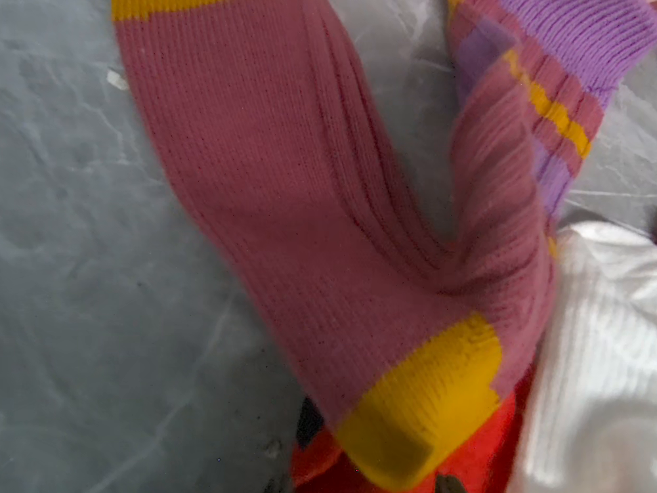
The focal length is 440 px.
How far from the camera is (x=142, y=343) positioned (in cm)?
11.9

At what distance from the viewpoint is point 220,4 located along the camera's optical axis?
12.0cm

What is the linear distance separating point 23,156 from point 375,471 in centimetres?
11.1

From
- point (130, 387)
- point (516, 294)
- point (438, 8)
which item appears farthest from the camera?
point (438, 8)

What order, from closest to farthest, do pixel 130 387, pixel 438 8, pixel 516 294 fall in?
pixel 516 294
pixel 130 387
pixel 438 8

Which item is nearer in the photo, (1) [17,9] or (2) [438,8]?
(1) [17,9]

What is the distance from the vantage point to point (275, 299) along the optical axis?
4.01 inches

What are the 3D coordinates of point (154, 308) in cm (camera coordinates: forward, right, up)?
(12.1, -4.5, -1.5)

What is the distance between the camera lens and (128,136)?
0.126 meters

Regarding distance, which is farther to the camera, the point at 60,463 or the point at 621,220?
the point at 621,220

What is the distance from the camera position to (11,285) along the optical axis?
0.113 metres

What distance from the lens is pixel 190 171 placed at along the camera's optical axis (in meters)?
0.123

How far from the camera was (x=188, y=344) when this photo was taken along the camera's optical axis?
122 millimetres

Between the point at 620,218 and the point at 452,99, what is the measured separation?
87 mm

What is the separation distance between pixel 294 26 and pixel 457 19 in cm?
6.3

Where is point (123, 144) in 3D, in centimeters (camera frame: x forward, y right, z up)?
(12.5, -5.4, 2.6)

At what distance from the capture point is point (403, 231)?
13.3cm

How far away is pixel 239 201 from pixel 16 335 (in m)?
0.060

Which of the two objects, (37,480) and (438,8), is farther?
(438,8)

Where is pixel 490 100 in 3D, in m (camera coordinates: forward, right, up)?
(0.106, 0.040, 0.034)

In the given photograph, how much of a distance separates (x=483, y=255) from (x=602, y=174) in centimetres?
11.1

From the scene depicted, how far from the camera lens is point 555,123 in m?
0.160

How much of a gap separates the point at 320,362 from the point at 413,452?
26 millimetres
